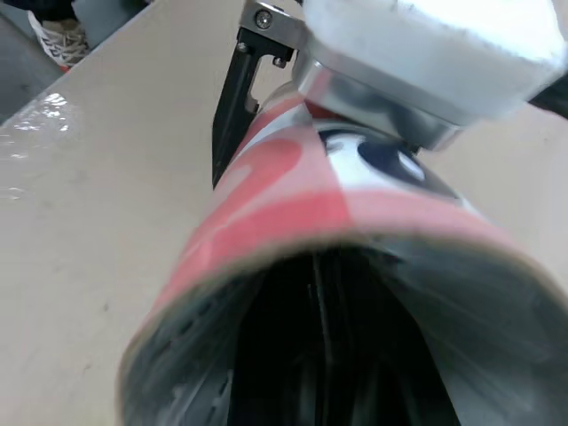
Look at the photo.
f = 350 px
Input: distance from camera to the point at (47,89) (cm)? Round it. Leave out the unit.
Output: 18
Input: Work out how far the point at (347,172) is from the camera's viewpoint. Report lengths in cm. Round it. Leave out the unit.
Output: 6
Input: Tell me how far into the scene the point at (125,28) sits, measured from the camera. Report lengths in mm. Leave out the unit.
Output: 200
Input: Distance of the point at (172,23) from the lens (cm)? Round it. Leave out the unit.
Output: 21
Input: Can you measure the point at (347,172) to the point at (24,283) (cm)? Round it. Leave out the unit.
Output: 18
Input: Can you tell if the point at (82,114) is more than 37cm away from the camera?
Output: No
